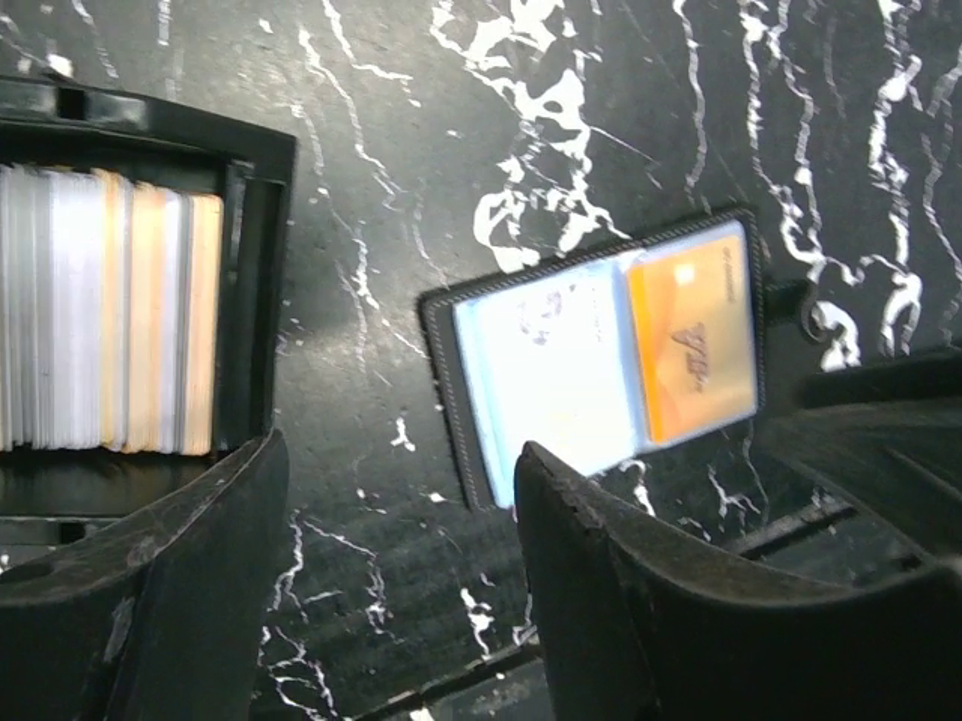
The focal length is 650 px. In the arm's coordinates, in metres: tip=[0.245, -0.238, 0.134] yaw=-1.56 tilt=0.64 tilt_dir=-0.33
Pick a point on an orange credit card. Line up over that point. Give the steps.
Orange credit card: pixel (690, 286)
Where the gripper would land: (327, 332)
Error right in the image ≈ 0.156 m
Error up in the image ≈ 0.014 m
Image right, in the arm's axes = (cos(yaw), sin(yaw)) = (cos(-1.56), sin(-1.56)) = (0.011, -1.000)
Image up, in the arm's axes = (-sin(yaw), cos(yaw)) = (1.000, 0.011)
Move = error right * image right + error up * image up = 0.156 * (0.011, -1.000) + 0.014 * (1.000, 0.011) = (0.016, -0.156) m
Target = tip + move = (0.245, -0.238) + (0.016, -0.156) = (0.261, -0.394) m
Length of the move = sqrt(0.016^2 + (-0.156)^2) = 0.157 m
Lined up to begin with (within 0.02 m)? 0.157 >= 0.02, so no
